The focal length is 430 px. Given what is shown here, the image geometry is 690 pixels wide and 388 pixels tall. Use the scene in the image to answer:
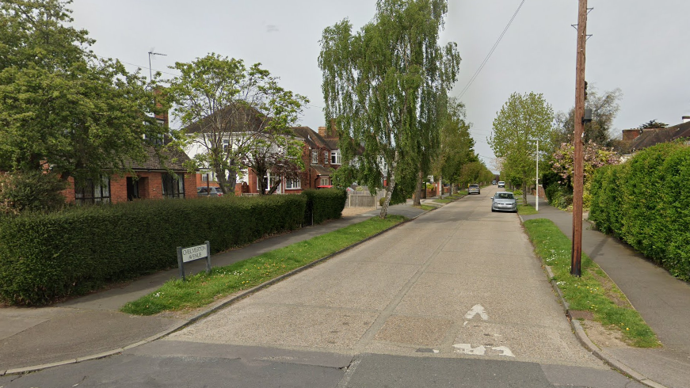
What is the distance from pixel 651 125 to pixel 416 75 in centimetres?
5697

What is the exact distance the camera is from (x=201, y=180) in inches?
1860

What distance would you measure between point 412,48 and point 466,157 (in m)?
37.8

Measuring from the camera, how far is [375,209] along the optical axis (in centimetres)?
3447

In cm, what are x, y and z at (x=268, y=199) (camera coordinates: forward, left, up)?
(1639, 289, -23)

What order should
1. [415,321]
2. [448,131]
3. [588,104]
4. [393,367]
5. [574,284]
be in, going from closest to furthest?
[393,367]
[415,321]
[574,284]
[588,104]
[448,131]

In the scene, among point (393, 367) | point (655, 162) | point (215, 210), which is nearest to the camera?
point (393, 367)

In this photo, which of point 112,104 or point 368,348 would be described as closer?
point 368,348

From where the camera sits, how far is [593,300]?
7695 millimetres

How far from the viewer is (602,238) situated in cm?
1564

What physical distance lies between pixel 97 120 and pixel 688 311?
12898mm

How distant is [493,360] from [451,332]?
1.13 m

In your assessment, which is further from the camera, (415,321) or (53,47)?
(53,47)

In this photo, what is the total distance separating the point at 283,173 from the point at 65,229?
13231mm

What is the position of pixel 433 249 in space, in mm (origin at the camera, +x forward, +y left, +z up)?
(14922, -3071, -1933)

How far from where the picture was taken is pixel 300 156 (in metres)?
19.2

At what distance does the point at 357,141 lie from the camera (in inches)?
874

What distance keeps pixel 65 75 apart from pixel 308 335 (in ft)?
29.7

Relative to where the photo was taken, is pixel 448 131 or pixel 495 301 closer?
pixel 495 301

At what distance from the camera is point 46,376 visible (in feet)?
16.9

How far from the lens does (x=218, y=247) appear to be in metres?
13.1

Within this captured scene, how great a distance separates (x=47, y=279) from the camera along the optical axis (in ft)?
24.8

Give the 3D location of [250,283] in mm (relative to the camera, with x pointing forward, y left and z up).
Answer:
(9523, 2083, -1986)
